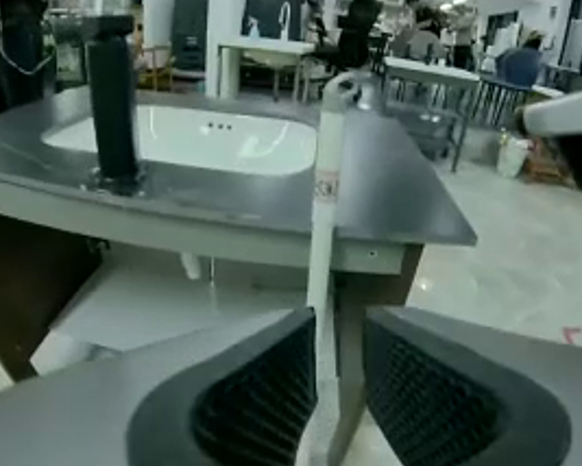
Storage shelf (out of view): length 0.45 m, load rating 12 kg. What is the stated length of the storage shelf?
0.45 m
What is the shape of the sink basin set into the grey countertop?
A rounded rectangle
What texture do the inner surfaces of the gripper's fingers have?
The inner surfaces are covered in a dark, ridged, grid-like texture.
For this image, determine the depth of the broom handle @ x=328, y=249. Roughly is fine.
13 in.
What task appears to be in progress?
Gripping a long white handle
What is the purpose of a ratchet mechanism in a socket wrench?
It allows the wrench to turn a fastener in one direction while swinging back freely in the other.
